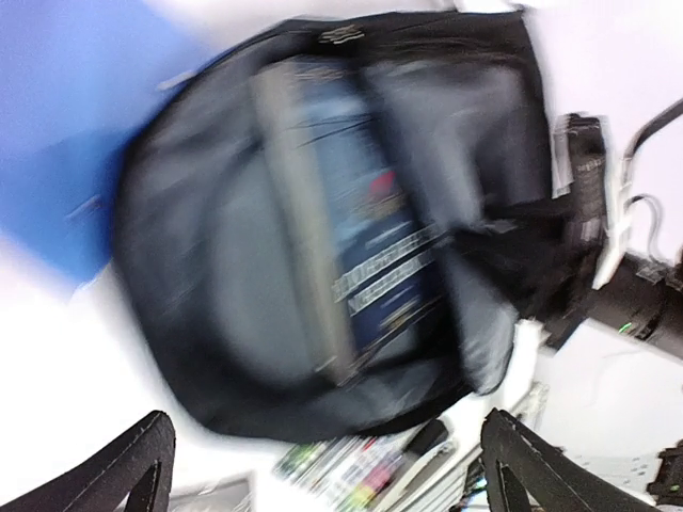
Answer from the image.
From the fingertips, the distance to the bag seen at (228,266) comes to 132 millimeters.
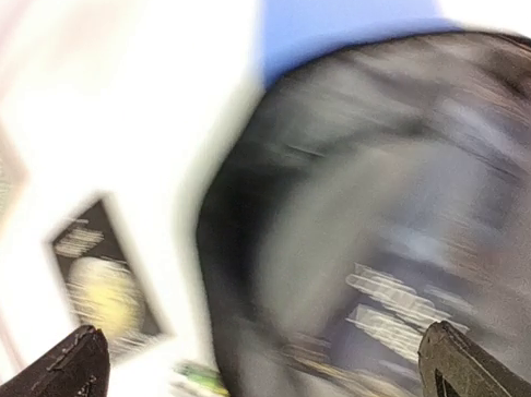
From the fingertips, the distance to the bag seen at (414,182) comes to 141 millimeters.
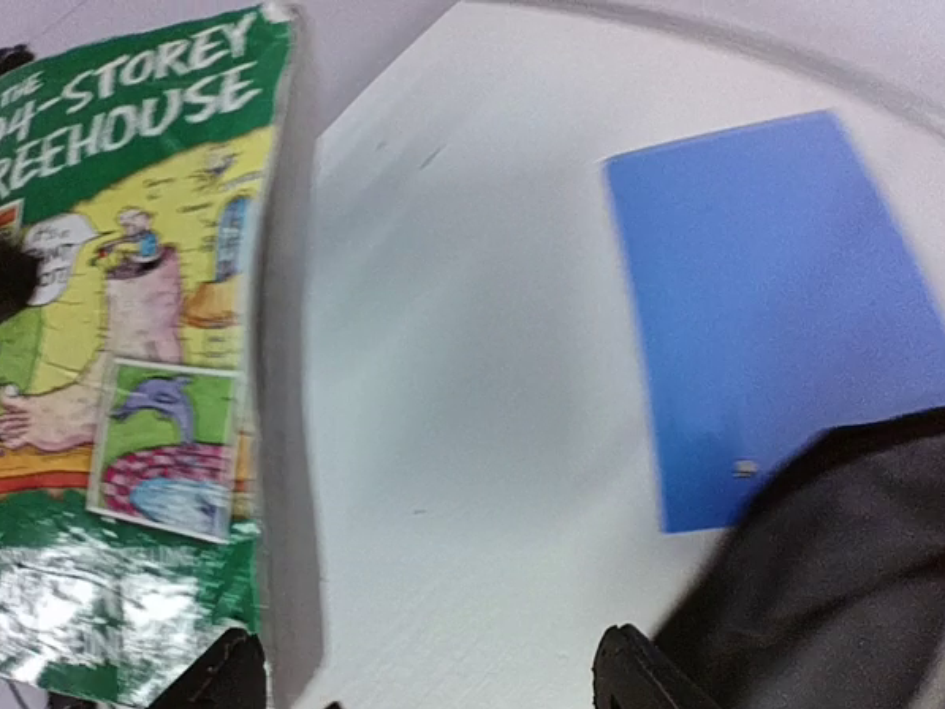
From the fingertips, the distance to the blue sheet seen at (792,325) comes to 225 millimeters.
